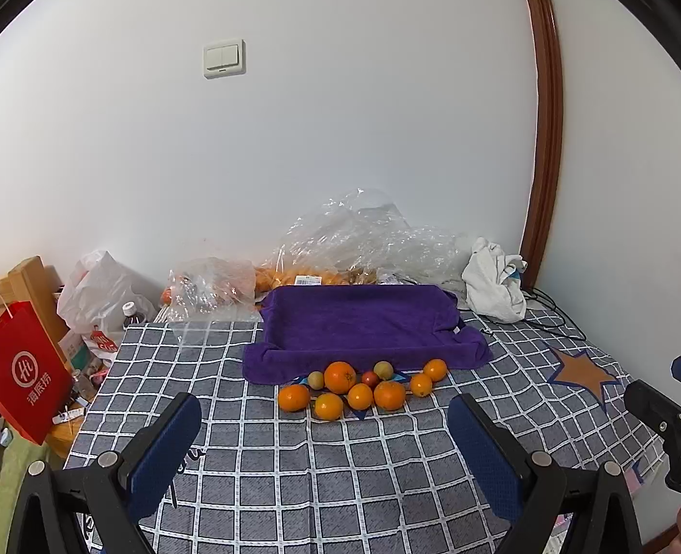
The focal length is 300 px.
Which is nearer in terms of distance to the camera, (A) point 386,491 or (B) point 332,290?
(A) point 386,491

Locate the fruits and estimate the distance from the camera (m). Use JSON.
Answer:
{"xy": [358, 386], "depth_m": 0.358}

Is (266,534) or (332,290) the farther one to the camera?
(332,290)

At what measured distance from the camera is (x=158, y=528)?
6.79 inches

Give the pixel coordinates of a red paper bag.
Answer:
[16, 376]

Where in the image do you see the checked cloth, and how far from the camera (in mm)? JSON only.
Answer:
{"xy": [281, 482], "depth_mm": 246}

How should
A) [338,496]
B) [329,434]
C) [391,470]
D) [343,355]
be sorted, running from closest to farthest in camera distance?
[338,496] → [391,470] → [329,434] → [343,355]

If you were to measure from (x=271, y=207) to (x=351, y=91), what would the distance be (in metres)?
0.318

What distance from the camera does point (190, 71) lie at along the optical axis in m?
0.474

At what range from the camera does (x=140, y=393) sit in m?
0.331

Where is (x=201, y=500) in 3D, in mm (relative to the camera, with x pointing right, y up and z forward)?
(-141, -223, 215)

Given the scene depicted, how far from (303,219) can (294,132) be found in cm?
19.6

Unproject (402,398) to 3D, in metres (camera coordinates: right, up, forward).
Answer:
(0.079, -0.150, 0.346)

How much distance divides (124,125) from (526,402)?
94.9 centimetres

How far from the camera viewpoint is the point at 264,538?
18.9cm

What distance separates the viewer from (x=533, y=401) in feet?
1.114

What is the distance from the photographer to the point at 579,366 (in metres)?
0.402

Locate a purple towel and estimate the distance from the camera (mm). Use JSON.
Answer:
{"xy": [358, 323], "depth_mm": 527}

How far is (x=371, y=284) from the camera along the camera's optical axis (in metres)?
0.626

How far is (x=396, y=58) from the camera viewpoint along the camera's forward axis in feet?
1.725

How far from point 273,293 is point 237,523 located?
1.347 ft
